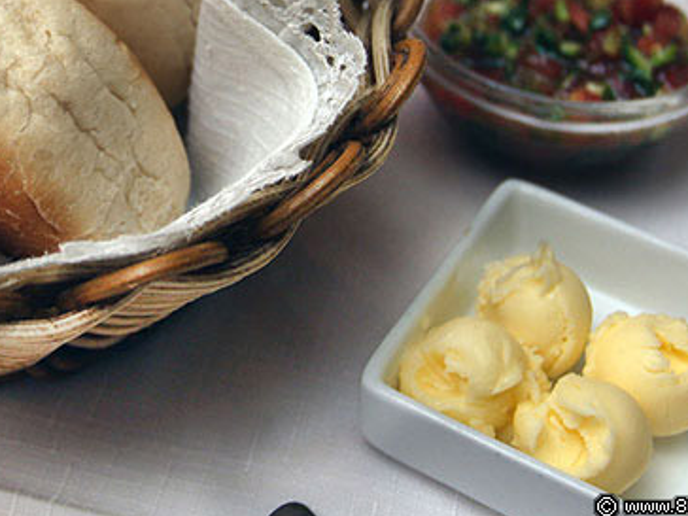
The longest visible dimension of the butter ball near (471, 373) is 3.7 centimeters.
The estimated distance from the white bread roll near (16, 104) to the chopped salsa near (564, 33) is 19.2 centimeters.
